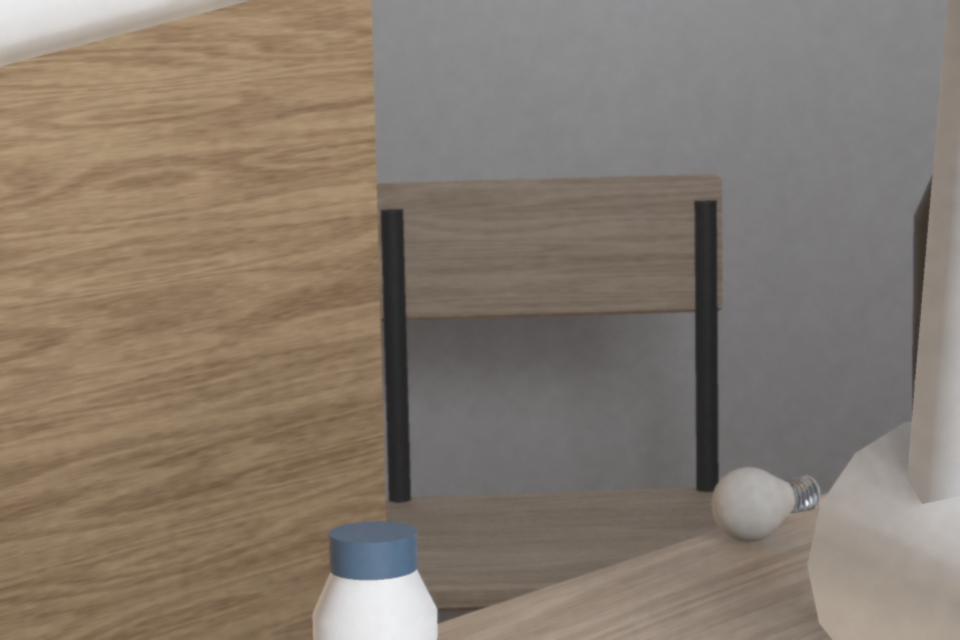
Work out how far the bulb at (760, 502) is from pixel (566, 571).
It's about 1.63 meters.
what is distance of pixel (335, 587) to the camera
Maybe 0.87 meters.
nearer the camera? the bulb at (760, 502) or pixel (703, 523)
The nearer one is the bulb at (760, 502).
What is the direct line distance between pixel (703, 523) and pixel (773, 119)?
Looks like 0.88 meters.
which one is more distant pixel (861, 498) or pixel (841, 459)
The farther one is pixel (841, 459).
I'd like the distance from the camera to pixel (773, 119).
It's about 3.71 meters away.
